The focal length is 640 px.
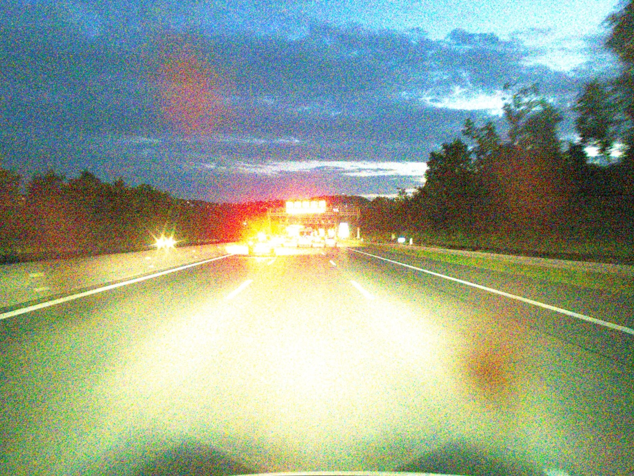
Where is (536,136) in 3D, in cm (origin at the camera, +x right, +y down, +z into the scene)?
(1437, -635, 4176)

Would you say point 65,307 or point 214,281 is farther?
point 214,281

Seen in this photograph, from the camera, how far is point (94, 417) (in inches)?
210

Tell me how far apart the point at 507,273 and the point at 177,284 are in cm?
1459

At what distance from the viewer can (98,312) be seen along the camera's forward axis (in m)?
12.3

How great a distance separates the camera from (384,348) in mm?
8744

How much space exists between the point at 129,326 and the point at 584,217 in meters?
27.7

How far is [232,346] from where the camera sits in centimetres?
883

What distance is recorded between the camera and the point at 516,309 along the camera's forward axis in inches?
532

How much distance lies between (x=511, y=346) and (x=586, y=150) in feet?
126

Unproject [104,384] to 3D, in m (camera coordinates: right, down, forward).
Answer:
(-2.13, 1.40, 6.43)

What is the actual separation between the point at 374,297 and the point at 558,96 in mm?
29587

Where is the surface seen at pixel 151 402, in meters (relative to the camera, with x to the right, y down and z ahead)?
(-1.50, 1.42, 5.82)

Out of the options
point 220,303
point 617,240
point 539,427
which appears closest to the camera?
point 539,427

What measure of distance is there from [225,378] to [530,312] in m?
8.49

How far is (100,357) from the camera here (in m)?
7.91

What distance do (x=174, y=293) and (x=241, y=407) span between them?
10915 millimetres

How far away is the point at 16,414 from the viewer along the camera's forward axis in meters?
5.39

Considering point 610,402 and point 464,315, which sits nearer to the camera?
point 610,402

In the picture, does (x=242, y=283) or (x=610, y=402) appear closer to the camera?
(x=610, y=402)

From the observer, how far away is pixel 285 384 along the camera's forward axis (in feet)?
21.8

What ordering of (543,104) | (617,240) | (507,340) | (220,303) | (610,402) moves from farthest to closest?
(543,104) → (617,240) → (220,303) → (507,340) → (610,402)

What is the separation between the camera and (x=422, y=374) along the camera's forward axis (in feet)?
23.5
